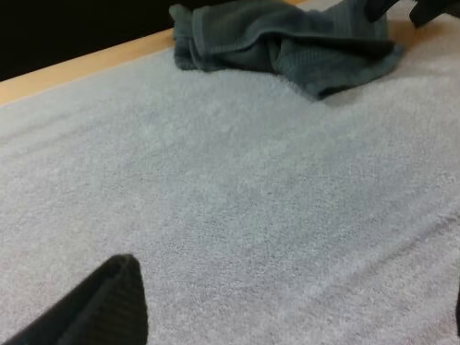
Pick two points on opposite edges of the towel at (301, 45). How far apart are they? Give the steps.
True size ≈ 27.5 cm
Edges: (174, 59), (386, 37)
Size in the image = √((386 − 174)² + (59 − 37)²) = 213 px
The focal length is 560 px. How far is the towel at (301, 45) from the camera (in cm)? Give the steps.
Distance from the camera = focal length × true size / size in the image = 560 × 27.5 / 213 = 72.3 cm
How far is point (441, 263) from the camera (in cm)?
46.1
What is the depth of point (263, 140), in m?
0.593
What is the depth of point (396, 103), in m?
0.642
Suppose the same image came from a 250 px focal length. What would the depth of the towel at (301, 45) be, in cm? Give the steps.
Distance from the camera = focal length × true size / size in the image = 250 × 27.5 / 213 = 32.3 cm
